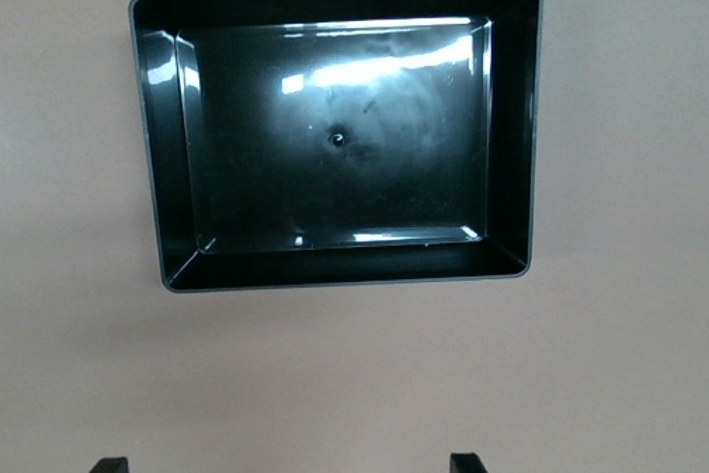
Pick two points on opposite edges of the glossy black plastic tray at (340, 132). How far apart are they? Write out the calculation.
True span ≈ 32.6 cm
Edges: (146, 142), (533, 125)
Span in the image = √((533 - 146)² + (142 - 125)²) = 387 px
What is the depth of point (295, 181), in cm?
54.7
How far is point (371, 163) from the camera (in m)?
0.542
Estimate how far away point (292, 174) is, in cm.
54.5
